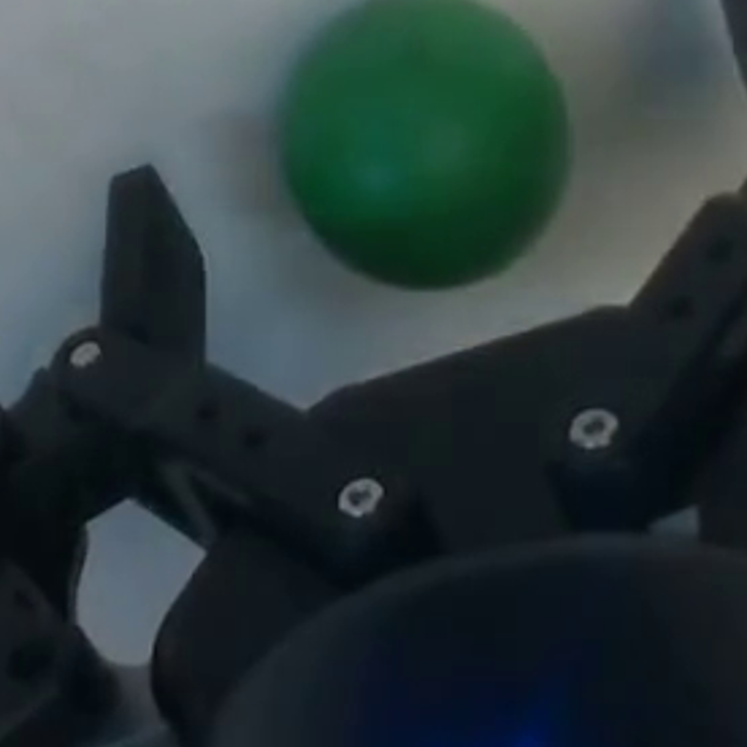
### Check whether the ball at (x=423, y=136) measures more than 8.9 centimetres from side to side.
No.

